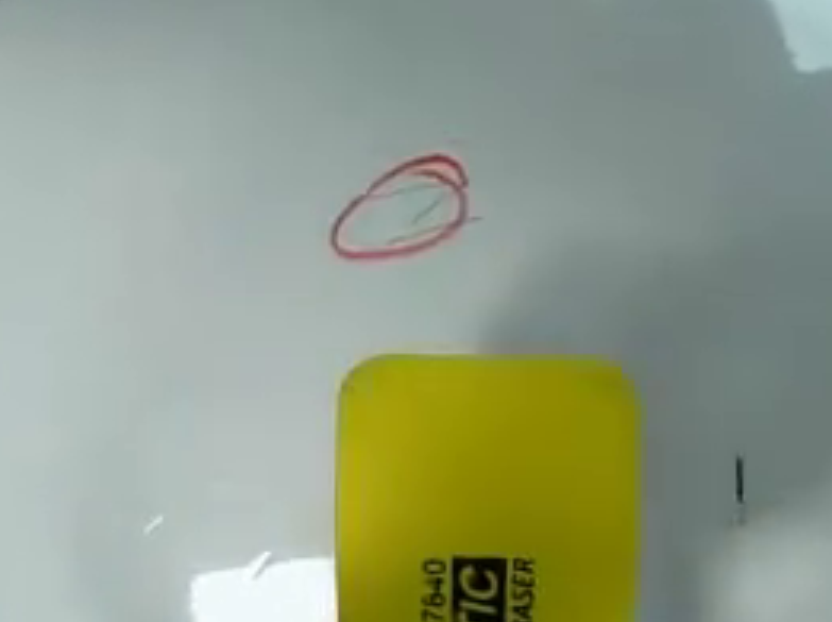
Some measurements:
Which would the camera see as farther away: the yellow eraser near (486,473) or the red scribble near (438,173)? the red scribble
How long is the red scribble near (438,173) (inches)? 1.6 in
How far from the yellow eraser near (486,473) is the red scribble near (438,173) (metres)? 0.101 m
